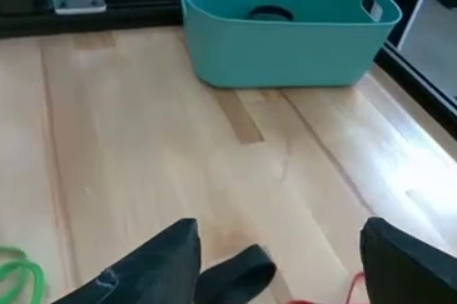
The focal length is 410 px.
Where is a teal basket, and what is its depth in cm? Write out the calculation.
Location: (309, 51)
Opposite edges: (184, 20), (397, 20)
Apparent size = 397 - 184 = 213 px
True size ≈ 20.0 cm
Distance = focal length × true size / apparent size = 410 × 20.0 / 213 = 38.5 cm
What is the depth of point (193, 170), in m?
0.31
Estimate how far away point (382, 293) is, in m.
0.09
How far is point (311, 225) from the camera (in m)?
0.29
